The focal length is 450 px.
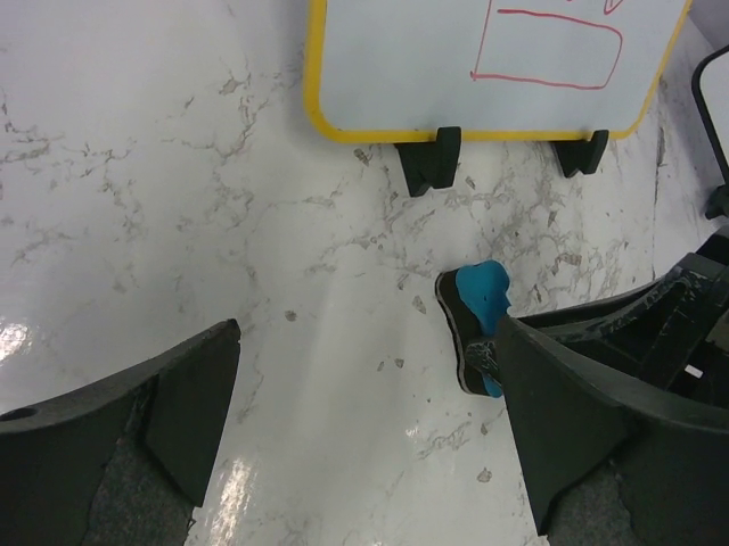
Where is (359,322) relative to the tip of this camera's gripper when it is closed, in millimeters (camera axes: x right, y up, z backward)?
(-4, -5, -73)

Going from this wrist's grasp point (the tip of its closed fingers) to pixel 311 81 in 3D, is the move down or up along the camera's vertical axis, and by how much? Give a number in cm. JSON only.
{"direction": "up", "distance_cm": 9.7}

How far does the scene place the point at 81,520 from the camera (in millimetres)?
71

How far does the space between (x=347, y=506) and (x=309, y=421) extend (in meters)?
0.044

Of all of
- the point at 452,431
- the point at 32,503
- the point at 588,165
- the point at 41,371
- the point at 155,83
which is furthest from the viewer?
the point at 588,165

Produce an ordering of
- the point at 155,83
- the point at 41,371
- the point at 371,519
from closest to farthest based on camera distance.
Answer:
1. the point at 41,371
2. the point at 155,83
3. the point at 371,519

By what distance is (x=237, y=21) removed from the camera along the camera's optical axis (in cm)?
21.1

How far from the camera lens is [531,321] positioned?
0.235 m

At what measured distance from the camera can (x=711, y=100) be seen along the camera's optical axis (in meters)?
0.429

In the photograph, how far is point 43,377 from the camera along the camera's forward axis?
0.498ft

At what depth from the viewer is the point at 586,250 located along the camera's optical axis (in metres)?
0.339

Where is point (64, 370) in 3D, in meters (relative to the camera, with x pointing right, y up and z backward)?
(-0.108, -0.034, -0.155)

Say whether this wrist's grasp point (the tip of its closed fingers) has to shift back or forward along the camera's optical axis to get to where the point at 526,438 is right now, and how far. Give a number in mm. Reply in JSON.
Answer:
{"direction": "back", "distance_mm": 29}

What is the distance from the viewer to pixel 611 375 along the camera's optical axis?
0.310ft

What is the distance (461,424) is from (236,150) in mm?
185

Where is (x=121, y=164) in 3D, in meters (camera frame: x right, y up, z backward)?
(-0.099, 0.044, -0.175)

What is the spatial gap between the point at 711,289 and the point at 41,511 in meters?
0.172

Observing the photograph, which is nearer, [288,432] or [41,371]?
[41,371]

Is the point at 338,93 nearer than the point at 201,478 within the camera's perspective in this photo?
No

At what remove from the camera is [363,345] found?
0.727 ft

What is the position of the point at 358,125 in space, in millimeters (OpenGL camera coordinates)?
(-6, 68, -202)

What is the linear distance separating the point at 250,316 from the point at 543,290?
20.3 cm

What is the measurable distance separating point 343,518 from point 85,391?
0.151 m

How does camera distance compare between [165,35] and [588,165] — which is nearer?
[165,35]

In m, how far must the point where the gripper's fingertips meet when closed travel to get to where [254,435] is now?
0.078

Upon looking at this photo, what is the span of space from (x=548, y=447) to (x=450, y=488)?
15.0cm

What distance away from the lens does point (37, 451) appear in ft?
0.197
